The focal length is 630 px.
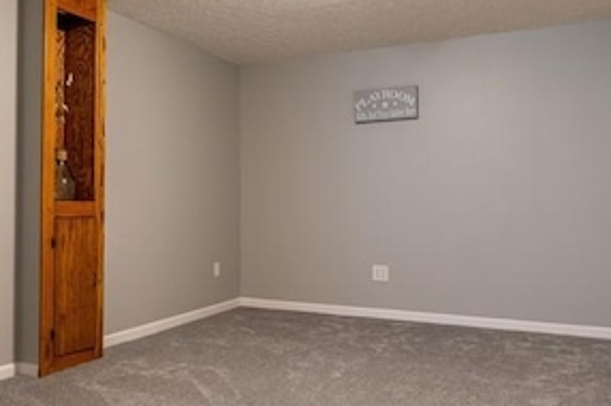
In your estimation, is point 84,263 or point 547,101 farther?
point 547,101

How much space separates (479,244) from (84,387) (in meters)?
3.05

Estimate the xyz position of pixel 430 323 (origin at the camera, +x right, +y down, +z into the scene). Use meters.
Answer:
(0.90, 0.89, 4.94)

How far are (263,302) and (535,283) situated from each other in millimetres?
2156

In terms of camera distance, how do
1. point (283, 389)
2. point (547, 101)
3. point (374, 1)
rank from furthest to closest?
point (547, 101) > point (374, 1) > point (283, 389)

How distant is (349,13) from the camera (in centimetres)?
425

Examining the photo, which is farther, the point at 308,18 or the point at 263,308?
the point at 263,308

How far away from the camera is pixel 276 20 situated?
4.32 m

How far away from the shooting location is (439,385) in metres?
3.30

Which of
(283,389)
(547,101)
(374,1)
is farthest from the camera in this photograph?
(547,101)

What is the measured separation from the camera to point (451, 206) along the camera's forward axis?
4.97 metres

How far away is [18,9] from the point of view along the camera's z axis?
130 inches

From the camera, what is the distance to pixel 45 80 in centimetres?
326

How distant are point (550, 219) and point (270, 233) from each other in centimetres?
218

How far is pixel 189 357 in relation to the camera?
3.72m

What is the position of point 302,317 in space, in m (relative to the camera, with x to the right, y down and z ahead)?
(-0.05, 0.91, 5.14)

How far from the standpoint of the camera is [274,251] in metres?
5.55

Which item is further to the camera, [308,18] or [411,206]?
[411,206]

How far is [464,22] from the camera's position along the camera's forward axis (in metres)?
4.54

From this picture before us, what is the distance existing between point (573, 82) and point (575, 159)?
537 mm

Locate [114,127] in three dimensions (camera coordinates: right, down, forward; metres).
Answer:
(-1.26, -0.50, 4.01)

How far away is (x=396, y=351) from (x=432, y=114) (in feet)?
6.31

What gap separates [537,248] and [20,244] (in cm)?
348
